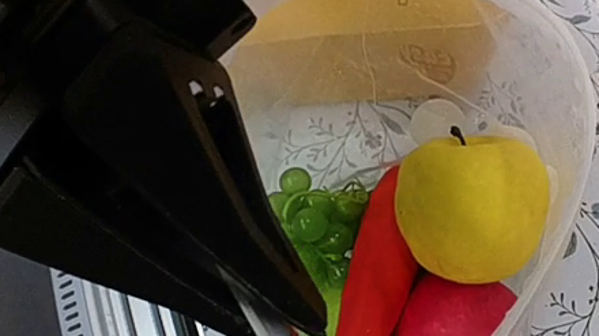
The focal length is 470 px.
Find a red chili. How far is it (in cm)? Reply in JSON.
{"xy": [383, 271], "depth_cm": 22.2}
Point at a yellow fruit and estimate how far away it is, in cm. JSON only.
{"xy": [473, 200], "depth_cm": 19.2}
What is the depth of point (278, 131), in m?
0.387
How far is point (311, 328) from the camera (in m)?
0.112
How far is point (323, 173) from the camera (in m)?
0.377
